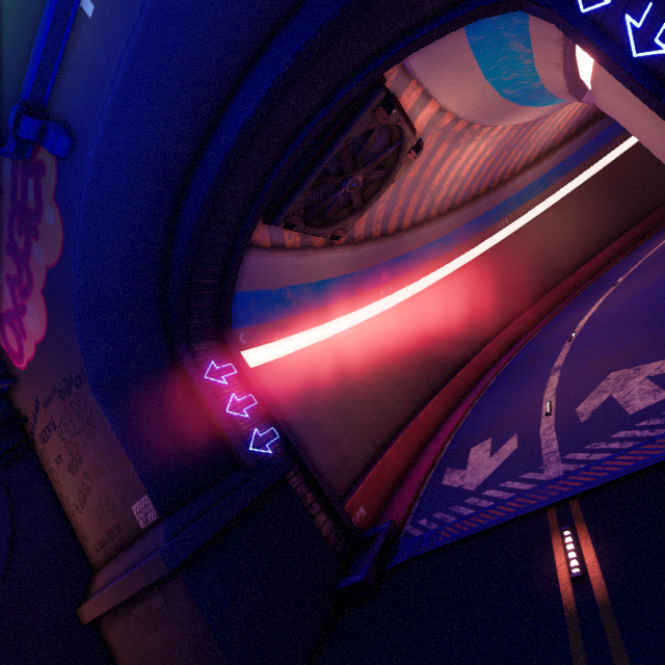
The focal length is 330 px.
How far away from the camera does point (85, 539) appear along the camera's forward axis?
32.5 feet

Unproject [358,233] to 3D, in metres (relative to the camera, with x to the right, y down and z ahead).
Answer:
(1.57, -5.88, 19.69)

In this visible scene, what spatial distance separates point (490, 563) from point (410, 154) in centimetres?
1385

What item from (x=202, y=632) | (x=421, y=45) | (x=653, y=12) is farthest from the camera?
(x=421, y=45)

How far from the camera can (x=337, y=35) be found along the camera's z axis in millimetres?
7758

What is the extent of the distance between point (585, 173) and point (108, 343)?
43.4 meters

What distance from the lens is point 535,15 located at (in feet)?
24.2

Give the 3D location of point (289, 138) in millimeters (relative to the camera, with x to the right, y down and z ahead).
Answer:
(-1302, -5851, 10039)

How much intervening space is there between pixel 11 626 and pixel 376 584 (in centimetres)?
921

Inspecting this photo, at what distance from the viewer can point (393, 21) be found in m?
7.88

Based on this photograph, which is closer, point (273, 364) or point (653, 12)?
point (653, 12)

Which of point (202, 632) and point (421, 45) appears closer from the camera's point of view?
point (202, 632)

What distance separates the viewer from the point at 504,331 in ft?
86.9

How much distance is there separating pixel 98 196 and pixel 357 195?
977 centimetres

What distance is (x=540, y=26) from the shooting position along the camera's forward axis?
8.52 m

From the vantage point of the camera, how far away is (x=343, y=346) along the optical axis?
62.2 feet

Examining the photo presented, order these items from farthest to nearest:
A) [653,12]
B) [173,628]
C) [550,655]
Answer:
[173,628]
[653,12]
[550,655]

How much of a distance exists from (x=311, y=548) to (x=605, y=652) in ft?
23.4

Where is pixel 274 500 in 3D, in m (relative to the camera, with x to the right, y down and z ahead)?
(-1.69, 4.92, 9.76)

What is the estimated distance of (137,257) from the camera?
9523 mm

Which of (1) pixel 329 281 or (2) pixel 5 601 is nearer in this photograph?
(2) pixel 5 601

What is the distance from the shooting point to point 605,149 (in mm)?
33000

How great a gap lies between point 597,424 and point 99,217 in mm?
13816
